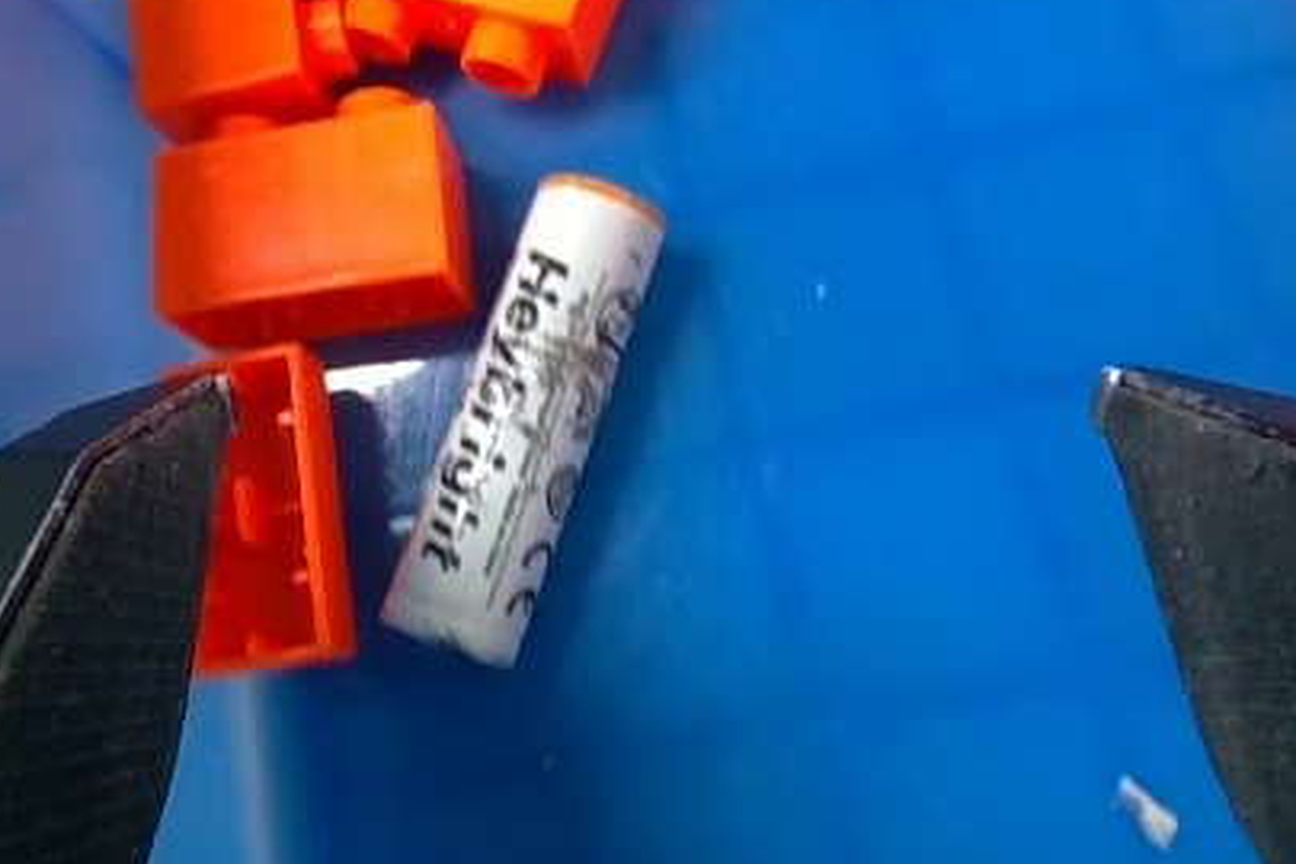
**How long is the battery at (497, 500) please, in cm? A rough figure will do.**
I'd say 5 cm.

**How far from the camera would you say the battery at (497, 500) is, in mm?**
Somewhere near 123 mm.

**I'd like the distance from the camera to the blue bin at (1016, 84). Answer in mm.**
The camera is 135 mm from the blue bin at (1016, 84).

